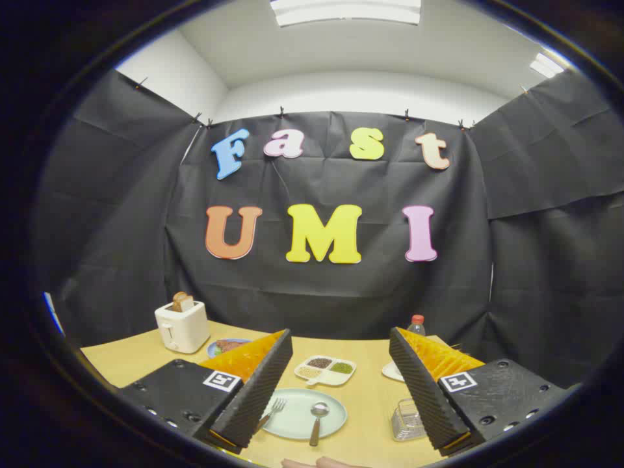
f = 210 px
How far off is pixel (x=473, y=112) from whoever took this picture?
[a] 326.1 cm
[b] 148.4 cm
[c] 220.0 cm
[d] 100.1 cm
d
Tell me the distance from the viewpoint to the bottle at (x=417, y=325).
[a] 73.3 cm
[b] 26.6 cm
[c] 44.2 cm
c
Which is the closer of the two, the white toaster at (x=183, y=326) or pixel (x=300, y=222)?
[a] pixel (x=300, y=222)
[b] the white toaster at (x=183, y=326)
b
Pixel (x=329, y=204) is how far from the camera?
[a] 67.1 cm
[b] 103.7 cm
b
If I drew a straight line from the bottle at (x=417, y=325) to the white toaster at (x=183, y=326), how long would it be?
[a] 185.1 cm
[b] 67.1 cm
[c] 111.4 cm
b
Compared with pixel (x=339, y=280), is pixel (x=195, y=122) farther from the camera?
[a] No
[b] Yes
b
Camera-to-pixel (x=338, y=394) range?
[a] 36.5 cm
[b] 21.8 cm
a
